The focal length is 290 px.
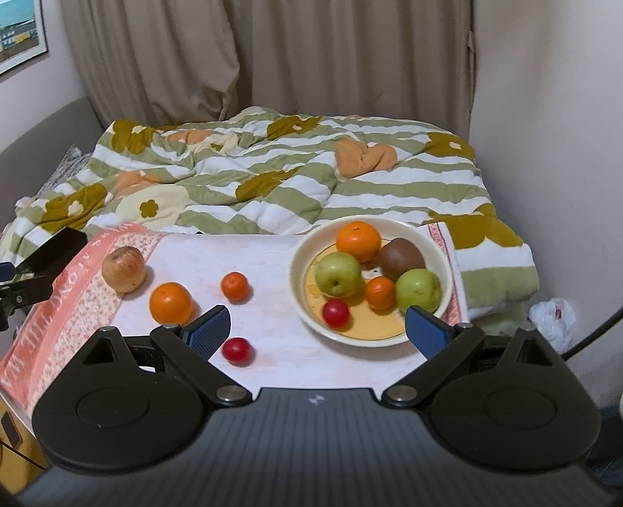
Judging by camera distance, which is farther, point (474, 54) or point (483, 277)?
point (474, 54)

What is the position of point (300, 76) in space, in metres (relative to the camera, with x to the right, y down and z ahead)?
(-0.074, -0.823, 1.308)

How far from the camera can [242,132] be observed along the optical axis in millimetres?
1141

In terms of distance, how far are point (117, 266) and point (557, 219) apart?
99.5 cm

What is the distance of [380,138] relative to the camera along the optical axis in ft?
3.564

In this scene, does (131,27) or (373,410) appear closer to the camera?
(373,410)

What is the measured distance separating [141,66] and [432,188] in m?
1.521

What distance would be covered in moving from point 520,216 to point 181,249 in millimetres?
996

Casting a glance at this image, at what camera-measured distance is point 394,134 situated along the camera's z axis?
3.630 ft

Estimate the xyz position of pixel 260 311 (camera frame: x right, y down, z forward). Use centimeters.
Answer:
(-6.8, 9.0, 35.2)

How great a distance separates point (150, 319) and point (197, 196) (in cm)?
59.0

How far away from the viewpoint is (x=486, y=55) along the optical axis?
862mm

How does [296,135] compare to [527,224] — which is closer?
[527,224]

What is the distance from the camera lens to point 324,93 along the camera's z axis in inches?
53.38

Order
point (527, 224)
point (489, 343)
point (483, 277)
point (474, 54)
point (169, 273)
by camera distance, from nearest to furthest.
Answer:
1. point (489, 343)
2. point (169, 273)
3. point (483, 277)
4. point (527, 224)
5. point (474, 54)

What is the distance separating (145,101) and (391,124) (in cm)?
134.5

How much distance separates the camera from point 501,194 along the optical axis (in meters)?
0.940

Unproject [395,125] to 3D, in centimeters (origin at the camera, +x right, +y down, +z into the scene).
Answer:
(35.1, -50.2, 117.8)

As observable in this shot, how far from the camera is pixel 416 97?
1.311 metres

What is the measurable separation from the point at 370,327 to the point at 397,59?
1.321 meters

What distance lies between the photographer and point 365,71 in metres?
1.229

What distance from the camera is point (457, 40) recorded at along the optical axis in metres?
0.982

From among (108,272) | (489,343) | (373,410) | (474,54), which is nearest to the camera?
(373,410)
